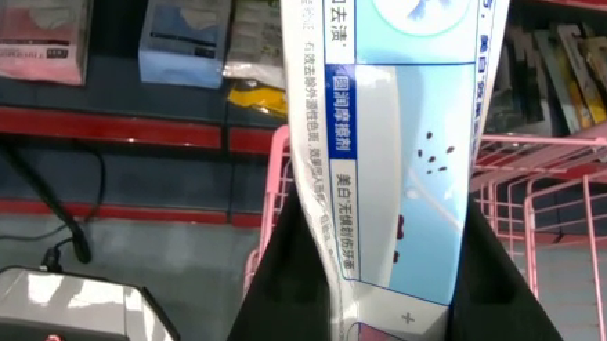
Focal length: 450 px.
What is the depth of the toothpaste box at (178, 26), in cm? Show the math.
Actual size ≈ 11.0 cm
Opposite edges: (144, 23), (225, 31)
Size in pixels = sqrt((225 - 144)^2 + (31 - 23)^2) = 81 px
Depth = focal length * actual size / size in pixels = 450 * 11.0 / 81 = 61.1 cm
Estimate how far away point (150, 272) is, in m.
1.068
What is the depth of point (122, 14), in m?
0.668
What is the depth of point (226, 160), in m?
1.047
